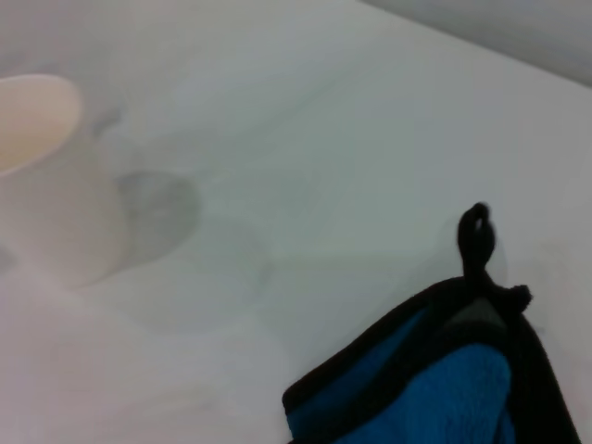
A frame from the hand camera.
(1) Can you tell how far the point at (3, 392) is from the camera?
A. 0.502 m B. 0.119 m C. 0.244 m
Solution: C
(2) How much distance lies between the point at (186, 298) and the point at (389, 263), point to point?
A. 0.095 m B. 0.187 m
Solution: A
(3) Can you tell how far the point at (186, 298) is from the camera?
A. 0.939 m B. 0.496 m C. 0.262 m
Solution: C
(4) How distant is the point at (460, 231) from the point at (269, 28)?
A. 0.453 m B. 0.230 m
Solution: B
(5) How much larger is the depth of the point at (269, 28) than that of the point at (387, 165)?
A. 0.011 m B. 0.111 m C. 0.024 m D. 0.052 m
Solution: B
